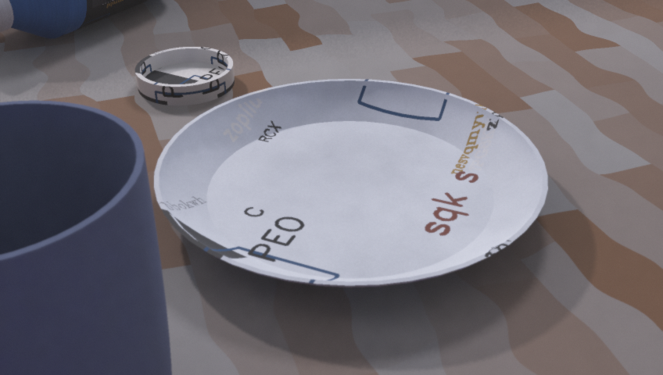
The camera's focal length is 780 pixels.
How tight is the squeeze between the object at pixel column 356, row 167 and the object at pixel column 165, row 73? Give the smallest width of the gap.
about 3.6 centimetres
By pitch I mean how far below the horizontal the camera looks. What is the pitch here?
about 33°
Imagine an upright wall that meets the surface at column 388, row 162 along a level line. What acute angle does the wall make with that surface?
about 90°
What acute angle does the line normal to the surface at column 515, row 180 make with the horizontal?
about 56°
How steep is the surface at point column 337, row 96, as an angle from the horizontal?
about 37°
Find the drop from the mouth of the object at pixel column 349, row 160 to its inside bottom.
about 1.4 centimetres
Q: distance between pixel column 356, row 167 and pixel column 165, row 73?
about 15.0 centimetres
